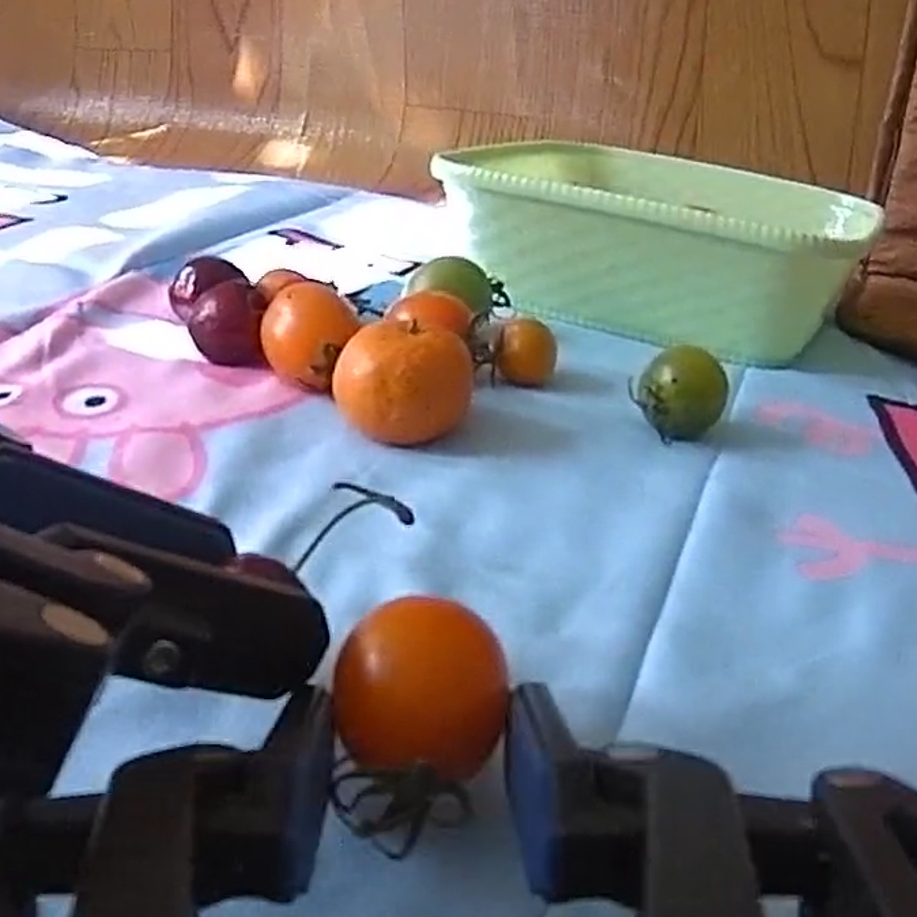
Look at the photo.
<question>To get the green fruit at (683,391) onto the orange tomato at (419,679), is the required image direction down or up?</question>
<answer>down</answer>
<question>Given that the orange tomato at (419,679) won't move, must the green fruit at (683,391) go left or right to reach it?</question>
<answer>left</answer>
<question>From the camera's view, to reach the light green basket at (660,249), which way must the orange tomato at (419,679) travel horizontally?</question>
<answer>right</answer>
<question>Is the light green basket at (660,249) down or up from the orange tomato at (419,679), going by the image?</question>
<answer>up</answer>
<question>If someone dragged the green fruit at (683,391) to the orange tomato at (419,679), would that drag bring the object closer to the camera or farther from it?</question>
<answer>closer</answer>
